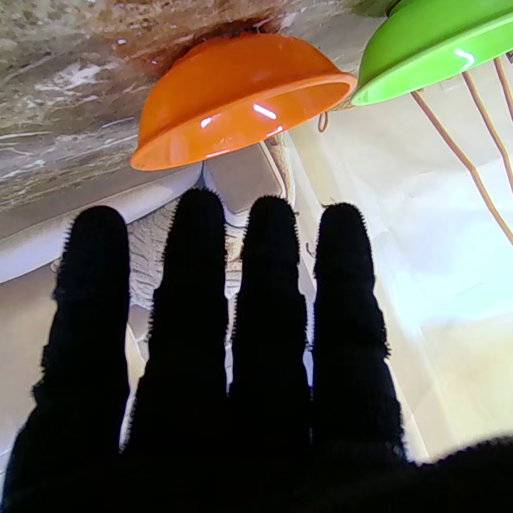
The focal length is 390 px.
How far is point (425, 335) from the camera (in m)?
0.587
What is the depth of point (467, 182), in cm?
65.3
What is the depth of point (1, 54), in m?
0.163
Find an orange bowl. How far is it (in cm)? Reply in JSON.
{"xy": [251, 83], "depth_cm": 18.5}
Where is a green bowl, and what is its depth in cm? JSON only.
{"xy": [440, 36], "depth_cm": 21.8}
